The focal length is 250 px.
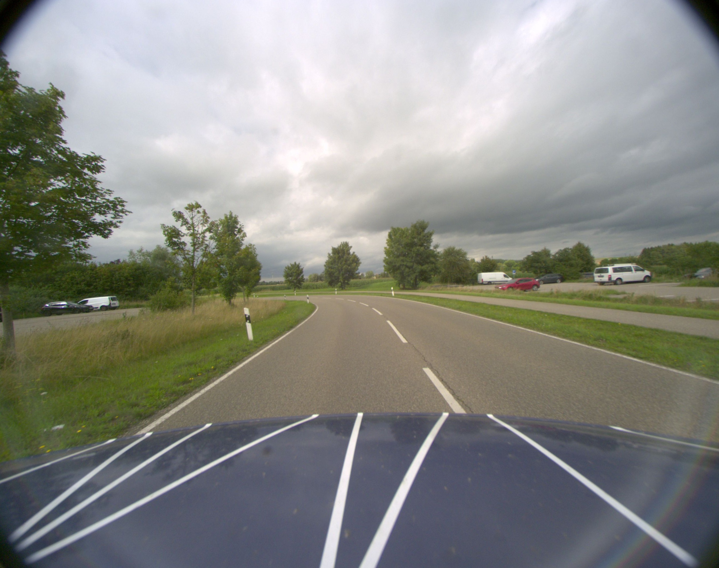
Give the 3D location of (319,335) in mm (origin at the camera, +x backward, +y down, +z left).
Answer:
(-8739, 1684, 1413)

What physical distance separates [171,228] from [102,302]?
3077 centimetres

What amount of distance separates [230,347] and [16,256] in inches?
191

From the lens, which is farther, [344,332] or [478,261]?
[478,261]

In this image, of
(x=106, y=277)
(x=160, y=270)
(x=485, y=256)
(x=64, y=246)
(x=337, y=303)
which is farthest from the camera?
(x=485, y=256)

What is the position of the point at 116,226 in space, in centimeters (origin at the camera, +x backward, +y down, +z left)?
(-700, -167, 679)

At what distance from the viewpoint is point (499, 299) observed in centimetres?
1890

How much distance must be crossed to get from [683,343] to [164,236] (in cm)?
2001

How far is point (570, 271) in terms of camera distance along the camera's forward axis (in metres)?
36.2

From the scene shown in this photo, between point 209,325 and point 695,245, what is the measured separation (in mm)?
64336

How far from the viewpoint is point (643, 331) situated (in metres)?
7.61

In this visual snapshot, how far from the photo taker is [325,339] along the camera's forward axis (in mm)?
8038

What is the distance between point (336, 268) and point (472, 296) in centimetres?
3885

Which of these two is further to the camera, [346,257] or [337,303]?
[346,257]

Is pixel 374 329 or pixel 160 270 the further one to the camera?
pixel 160 270

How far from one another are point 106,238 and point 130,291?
45.1 meters

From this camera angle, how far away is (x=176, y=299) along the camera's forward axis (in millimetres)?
21839

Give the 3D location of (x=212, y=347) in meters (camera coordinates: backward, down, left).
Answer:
(-8.36, 1.99, 4.93)

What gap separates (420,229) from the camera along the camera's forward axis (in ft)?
134

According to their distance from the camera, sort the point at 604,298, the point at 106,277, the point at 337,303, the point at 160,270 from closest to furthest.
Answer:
the point at 604,298, the point at 337,303, the point at 106,277, the point at 160,270

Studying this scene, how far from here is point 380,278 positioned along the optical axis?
75.9 m

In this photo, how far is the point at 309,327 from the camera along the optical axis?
10413 millimetres

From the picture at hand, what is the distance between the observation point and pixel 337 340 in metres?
7.73
